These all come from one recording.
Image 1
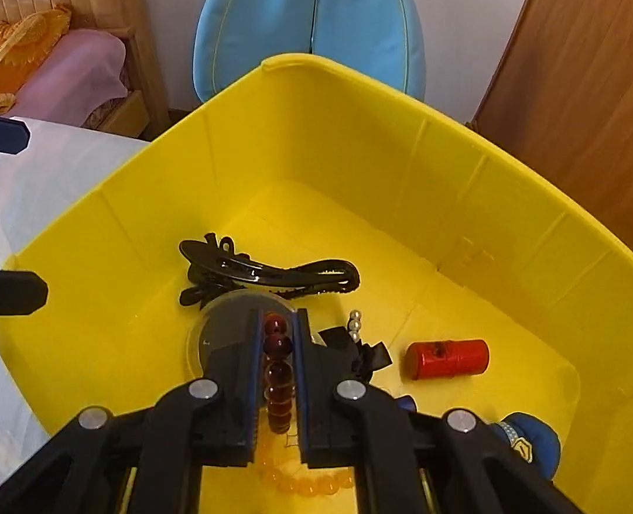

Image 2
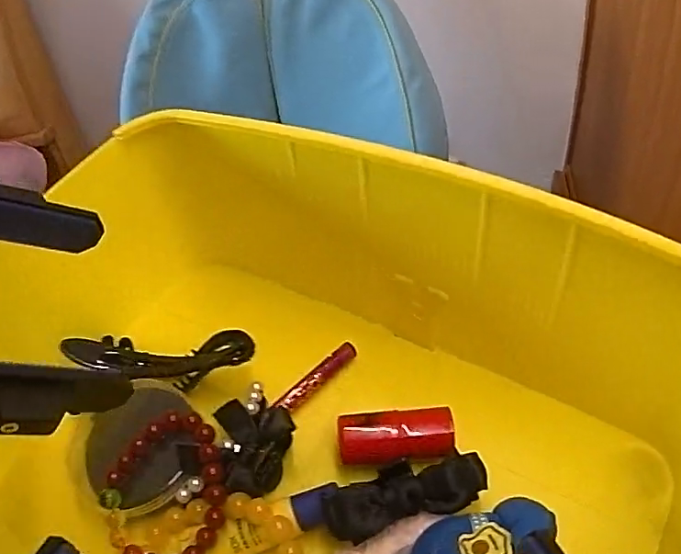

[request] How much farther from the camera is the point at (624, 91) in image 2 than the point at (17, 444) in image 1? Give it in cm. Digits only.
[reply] 52.6
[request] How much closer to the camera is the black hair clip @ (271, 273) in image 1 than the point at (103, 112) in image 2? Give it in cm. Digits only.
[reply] 94.7
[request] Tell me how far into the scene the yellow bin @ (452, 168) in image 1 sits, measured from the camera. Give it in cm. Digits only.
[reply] 19.9
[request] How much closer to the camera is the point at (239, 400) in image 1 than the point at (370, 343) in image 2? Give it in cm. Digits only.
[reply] 23.6
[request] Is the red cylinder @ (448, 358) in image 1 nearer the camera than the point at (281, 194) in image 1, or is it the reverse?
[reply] red cylinder @ (448, 358) in image 1
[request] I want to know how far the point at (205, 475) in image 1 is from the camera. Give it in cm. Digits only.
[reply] 18.1
